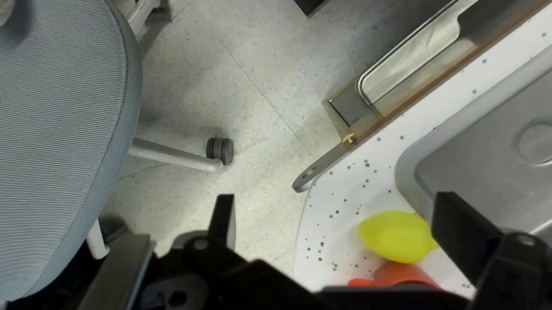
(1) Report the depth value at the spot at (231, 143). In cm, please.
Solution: Roughly 85.6 cm
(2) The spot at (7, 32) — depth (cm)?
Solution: Roughly 41.0 cm
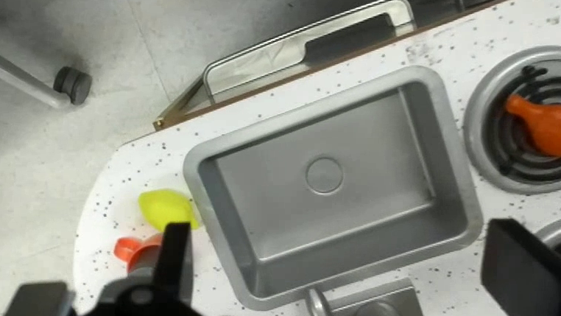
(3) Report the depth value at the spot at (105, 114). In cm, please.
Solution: Roughly 104.9 cm
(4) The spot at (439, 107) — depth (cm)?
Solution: Roughly 49.6 cm
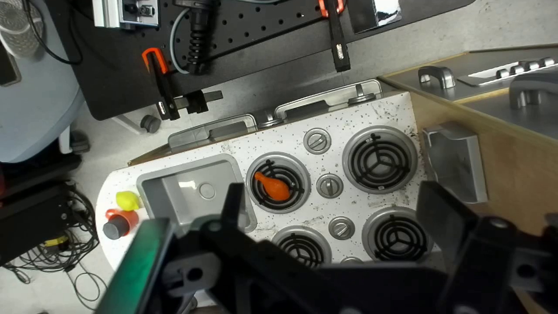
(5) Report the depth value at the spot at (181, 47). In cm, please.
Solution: Roughly 46.8 cm
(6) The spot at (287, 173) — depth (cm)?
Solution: Roughly 64.3 cm
